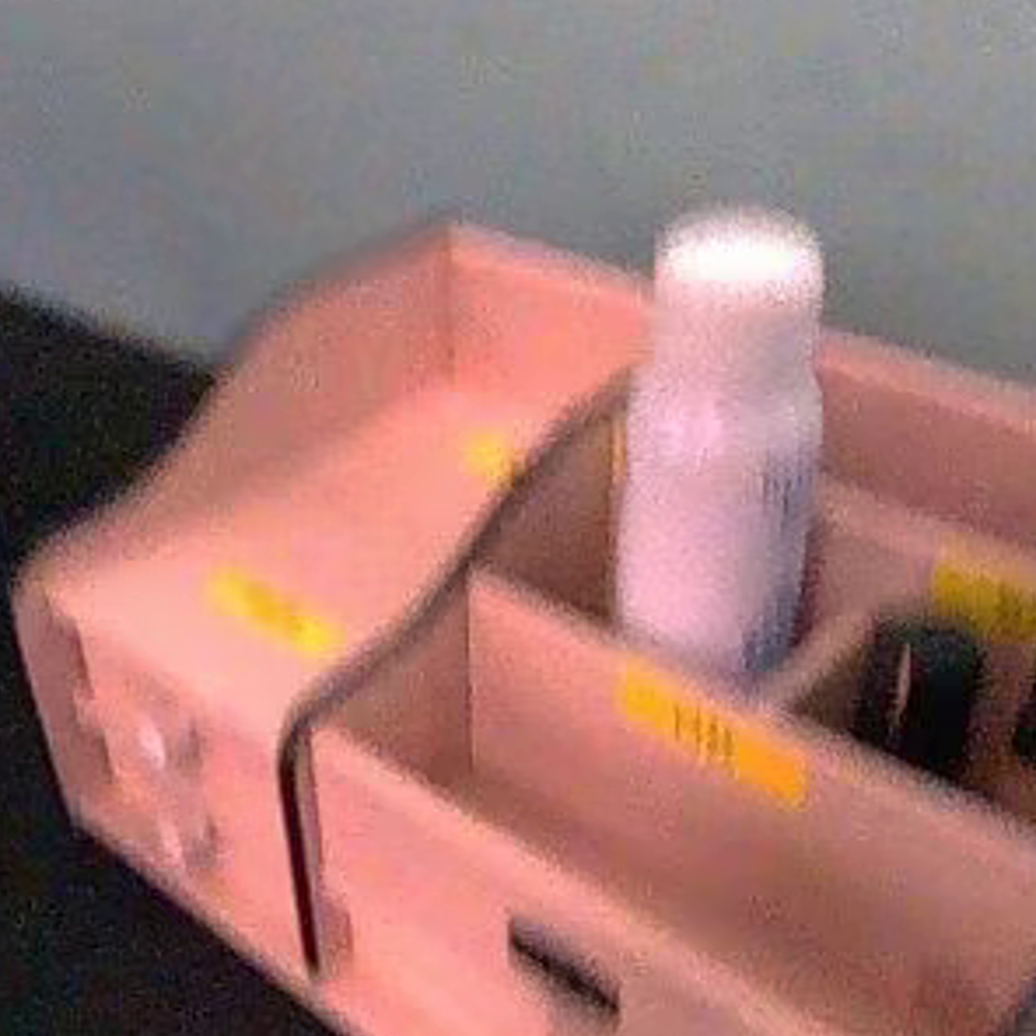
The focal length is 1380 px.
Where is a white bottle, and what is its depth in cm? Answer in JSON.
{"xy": [726, 407], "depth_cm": 29.2}
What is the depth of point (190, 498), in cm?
41.8
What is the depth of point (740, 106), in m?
0.448
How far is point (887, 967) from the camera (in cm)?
30.6
